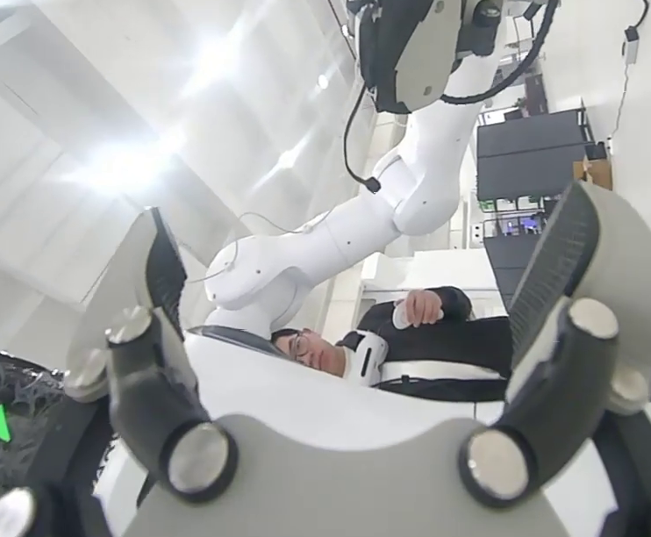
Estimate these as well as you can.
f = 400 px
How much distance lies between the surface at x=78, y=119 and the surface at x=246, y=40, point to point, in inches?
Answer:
around 86.9 in
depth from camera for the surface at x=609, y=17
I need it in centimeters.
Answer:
around 259.1 cm
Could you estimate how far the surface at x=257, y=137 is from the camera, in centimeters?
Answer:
around 508.5 cm
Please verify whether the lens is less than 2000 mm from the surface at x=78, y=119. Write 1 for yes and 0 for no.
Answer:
0
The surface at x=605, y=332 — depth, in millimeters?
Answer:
around 70 mm
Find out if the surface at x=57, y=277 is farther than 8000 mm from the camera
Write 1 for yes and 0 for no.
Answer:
0
